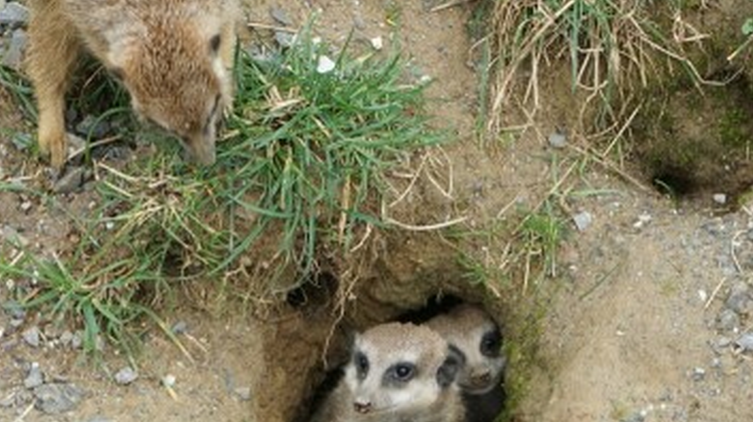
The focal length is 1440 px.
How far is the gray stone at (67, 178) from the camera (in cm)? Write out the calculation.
Edges: (57, 193), (83, 167)
True size: about 11.7 cm
Size in pixels = sqrt((83 - 57)^2 + (193 - 167)^2) = 37 px
Distance from the camera = focal length * true size / size in pixels = 1440 * 11.7 / 37 = 455.4 cm
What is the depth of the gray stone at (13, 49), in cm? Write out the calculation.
Edges: (18, 28), (12, 70)
True size: about 13.8 cm
Size in pixels = sqrt((18 - 12)^2 + (70 - 28)^2) = 42 px
Distance from the camera = focal length * true size / size in pixels = 1440 * 13.8 / 42 = 473.1 cm
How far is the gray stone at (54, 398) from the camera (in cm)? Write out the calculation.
Edges: (33, 398), (81, 398)
True size: about 14.4 cm
Size in pixels = 81 - 33 = 48 px
Distance from the camera = focal length * true size / size in pixels = 1440 * 14.4 / 48 = 432.0 cm
